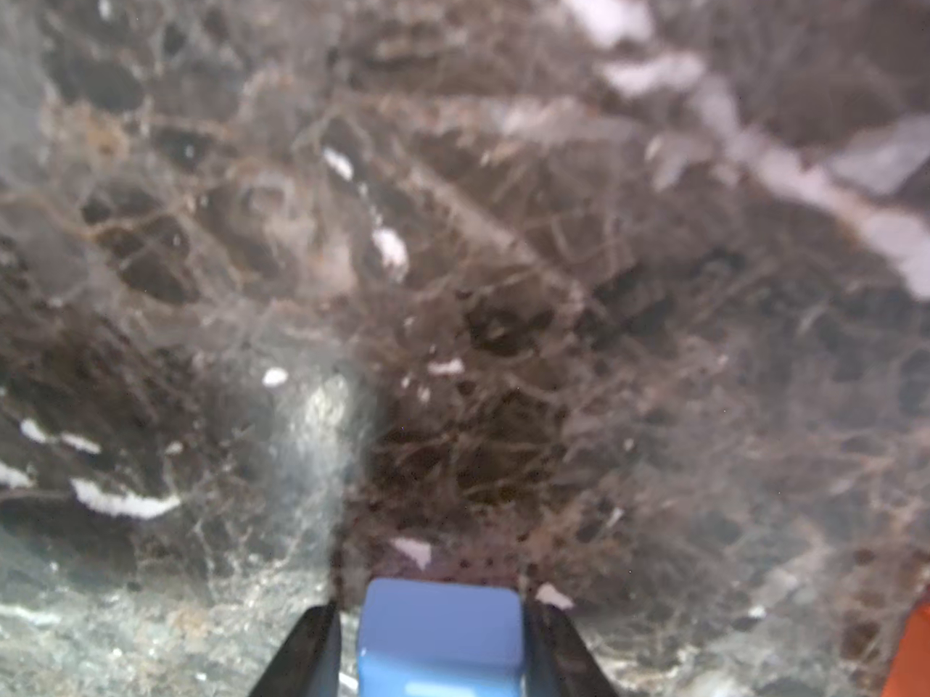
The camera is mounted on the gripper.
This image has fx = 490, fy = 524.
The block seen at (437, 634) sits 8.5cm from the camera.
Laterally, the block seen at (437, 634) lies away from the gripper tips by 0.1cm right.
